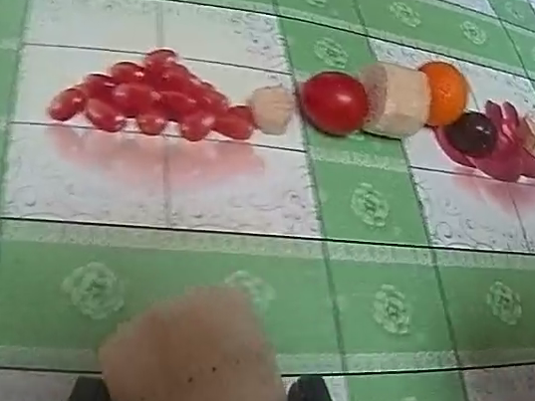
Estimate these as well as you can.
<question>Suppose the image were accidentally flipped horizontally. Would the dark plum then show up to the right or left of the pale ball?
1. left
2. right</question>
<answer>1</answer>
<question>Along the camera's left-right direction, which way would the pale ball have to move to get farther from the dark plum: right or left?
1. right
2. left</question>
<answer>2</answer>
